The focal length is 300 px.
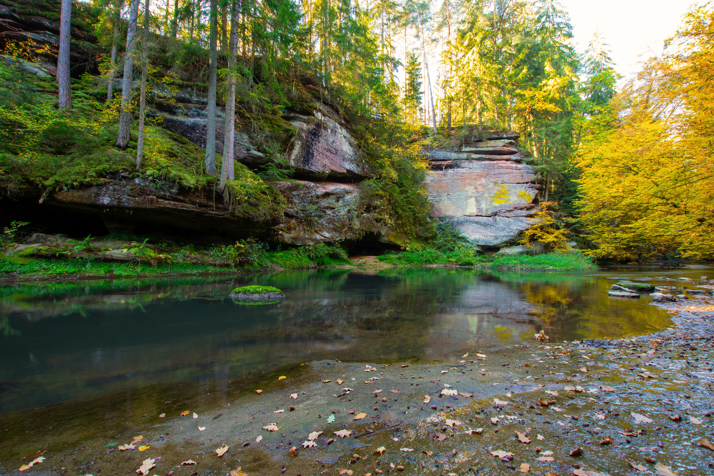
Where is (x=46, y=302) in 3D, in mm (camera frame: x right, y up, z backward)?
(-7984, -1647, -7688)

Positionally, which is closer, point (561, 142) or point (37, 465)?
point (37, 465)

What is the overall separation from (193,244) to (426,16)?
32873mm

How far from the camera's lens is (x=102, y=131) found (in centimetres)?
1306

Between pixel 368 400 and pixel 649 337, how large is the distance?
536 centimetres

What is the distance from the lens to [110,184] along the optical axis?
477 inches

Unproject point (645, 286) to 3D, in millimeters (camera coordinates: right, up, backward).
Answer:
(10117, -1695, -10516)

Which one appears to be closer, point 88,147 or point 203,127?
point 88,147

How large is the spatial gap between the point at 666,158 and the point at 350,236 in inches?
637

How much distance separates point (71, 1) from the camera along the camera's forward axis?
49.6ft

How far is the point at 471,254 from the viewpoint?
25.0 meters

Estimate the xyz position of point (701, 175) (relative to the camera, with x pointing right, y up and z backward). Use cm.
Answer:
(963, 174, -836)

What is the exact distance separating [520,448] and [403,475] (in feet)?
3.02

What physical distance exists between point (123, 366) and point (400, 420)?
3866 millimetres

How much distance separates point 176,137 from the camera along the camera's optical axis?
1609cm

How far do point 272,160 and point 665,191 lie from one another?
708 inches

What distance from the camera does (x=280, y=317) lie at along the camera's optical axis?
22.9 feet

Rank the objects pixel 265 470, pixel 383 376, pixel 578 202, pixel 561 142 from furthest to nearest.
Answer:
pixel 561 142 → pixel 578 202 → pixel 383 376 → pixel 265 470

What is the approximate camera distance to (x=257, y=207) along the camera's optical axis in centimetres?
1530

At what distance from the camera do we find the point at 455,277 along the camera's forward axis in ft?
54.4

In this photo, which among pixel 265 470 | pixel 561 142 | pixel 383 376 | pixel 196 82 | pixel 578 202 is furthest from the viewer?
pixel 561 142

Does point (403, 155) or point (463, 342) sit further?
point (403, 155)

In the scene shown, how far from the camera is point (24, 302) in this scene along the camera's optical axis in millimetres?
7523
